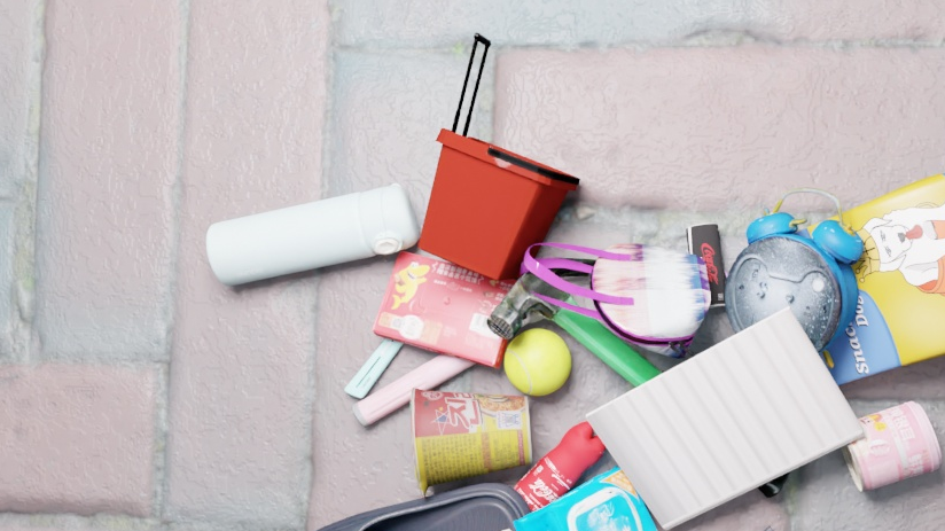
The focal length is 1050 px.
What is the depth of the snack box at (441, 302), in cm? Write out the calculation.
Edge pixels: (379, 307), (505, 345)
Real size ≈ 13.0 cm
Apparent size = sqrt((505 - 379)^2 + (345 - 307)^2) = 132 px
Distance = focal length * real size / apparent size = 1050 * 13.0 / 132 = 103.4 cm
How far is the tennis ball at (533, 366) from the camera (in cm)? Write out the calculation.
Edge pixels: (502, 363), (572, 363)
Real size ≈ 6.8 cm
Apparent size = 572 - 502 = 70 px
Distance = focal length * real size / apparent size = 1050 * 6.8 / 70 = 102.0 cm
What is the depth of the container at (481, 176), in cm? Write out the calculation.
Edge pixels: (490, 45), (417, 245)
Real size ≈ 20.0 cm
Apparent size = sqrt((490 - 417)^2 + (245 - 45)^2) = 213 px
Distance = focal length * real size / apparent size = 1050 * 20.0 / 213 = 98.6 cm
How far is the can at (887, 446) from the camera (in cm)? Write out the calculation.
Edge pixels: (846, 462), (935, 433)
Real size ≈ 8.7 cm
Apparent size = sqrt((935 - 846)^2 + (462 - 433)^2) = 94 px
Distance = focal length * real size / apparent size = 1050 * 8.7 / 94 = 97.2 cm
